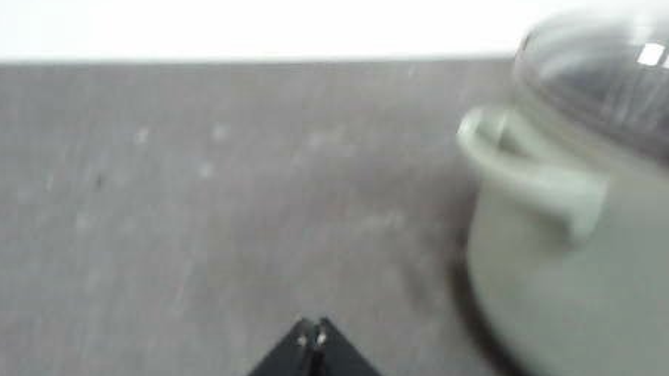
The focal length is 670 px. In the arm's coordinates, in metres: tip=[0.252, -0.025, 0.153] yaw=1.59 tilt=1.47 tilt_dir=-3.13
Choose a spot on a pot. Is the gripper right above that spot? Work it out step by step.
Pot: pixel (622, 252)
Going straight down, the gripper lands: below the picture
Gap right in the picture ≈ 0.118 m
Gap up in the picture ≈ 0.111 m
Picture right, in the arm's axes = (cos(yaw), sin(yaw)) = (cos(1.59), sin(1.59)) = (-0.019, 1.000)
Picture up, in the arm's axes = (-sin(yaw), cos(yaw)) = (-1.000, -0.019)
Move = gap right * picture right + gap up * picture up = 0.118 * (-0.019, 1.000) + 0.111 * (-1.000, -0.019) = (-0.113, 0.116) m
Goal = tip + move = (0.252, -0.025) + (-0.113, 0.116) = (0.139, 0.091) m
Length of the move = sqrt((-0.113)^2 + 0.116^2) = 0.162 m
Lined up (within 0.02 m)? 0.162 >= 0.02, so no
